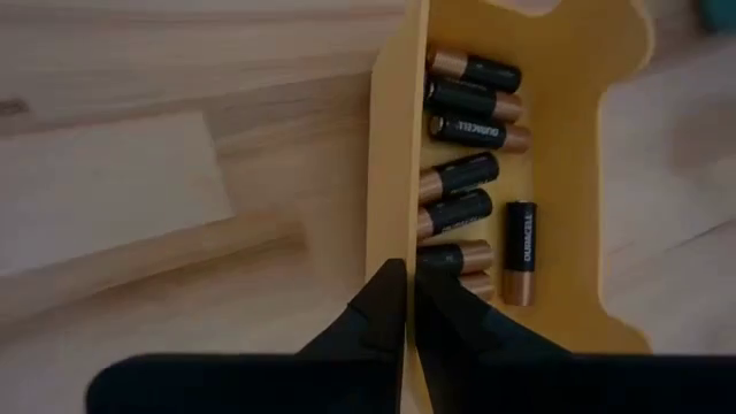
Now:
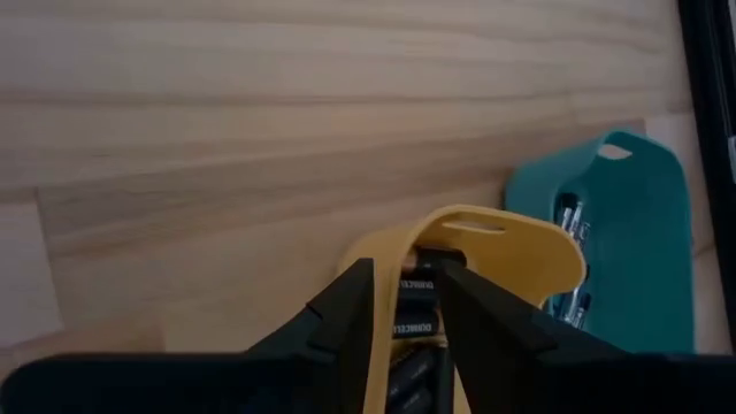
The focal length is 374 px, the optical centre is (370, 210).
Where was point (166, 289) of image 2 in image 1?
[304, 187]
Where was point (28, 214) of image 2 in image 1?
[198, 121]
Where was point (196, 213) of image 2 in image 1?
[323, 120]
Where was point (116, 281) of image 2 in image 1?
[266, 178]
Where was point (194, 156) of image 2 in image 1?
[319, 68]
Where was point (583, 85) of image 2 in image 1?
out of view
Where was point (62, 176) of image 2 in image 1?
[219, 88]
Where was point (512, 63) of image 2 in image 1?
out of view
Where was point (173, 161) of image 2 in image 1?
[301, 72]
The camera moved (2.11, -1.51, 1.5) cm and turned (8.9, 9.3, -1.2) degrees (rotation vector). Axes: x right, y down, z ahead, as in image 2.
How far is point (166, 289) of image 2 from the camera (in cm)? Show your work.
Same point in image 1: (304, 187)
Lens distortion: small
With the camera's turn undone = (304, 187) rotated by (-8.9, -9.3, 1.2) degrees = (239, 244)
Disparity in x = 239 - 166 = 73 px
Pixels from centre = 239 - 370 = -131 px
Depth = (focal length * move right - pixels from centre * move ahead) / disparity = (374 * 2.11 - (-131) * 1.5) / 73 = (789.14 - (-196.5)) / 73 = 985.64 / 73 = 13.5 cm
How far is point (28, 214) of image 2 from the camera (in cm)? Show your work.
Same point in image 1: (198, 121)
Lens distortion: small
With the camera's turn undone = (198, 121) rotated by (-8.9, -9.3, 1.2) degrees = (125, 171)
Disparity in x = 125 - 28 = 97 px
Pixels from centre = 125 - 370 = -245 px
Depth = (focal length * move right - pixels from centre * move ahead) / disparity = (374 * 2.11 - (-245) * 1.5) / 97 = (789.14 - (-367.5)) / 97 = 1156.64 / 97 = 11.9 cm
